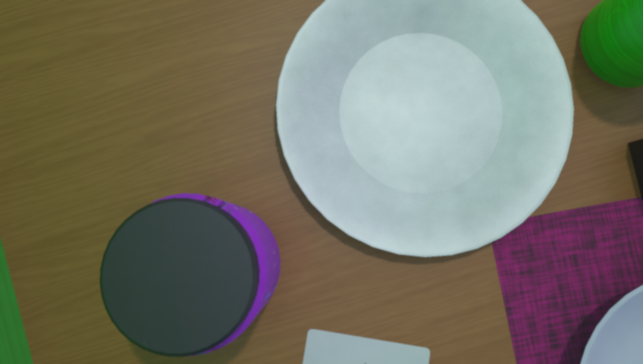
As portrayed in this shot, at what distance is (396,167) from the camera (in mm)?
398

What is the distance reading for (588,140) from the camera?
0.404m

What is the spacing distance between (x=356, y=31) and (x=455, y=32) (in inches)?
2.83

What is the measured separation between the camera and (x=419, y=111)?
15.81 inches

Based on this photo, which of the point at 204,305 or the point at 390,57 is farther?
the point at 390,57

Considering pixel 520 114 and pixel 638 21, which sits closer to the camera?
pixel 638 21

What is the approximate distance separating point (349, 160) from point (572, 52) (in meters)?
0.182

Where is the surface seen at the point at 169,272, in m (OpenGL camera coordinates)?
(-0.075, -0.045, -0.279)

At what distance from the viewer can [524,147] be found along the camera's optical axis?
1.287 ft

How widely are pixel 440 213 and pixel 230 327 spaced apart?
0.580 feet

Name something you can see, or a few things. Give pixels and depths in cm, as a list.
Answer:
- plate [425, 120]: 40.1 cm

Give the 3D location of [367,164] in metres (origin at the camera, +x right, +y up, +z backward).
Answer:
(0.033, 0.012, -0.398)

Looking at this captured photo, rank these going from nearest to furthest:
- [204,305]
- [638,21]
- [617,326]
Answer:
[204,305] → [638,21] → [617,326]

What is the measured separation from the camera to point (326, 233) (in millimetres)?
398

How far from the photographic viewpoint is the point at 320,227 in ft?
1.306

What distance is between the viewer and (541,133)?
0.390 m

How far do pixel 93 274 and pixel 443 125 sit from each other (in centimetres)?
26.9

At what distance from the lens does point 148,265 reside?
0.279m
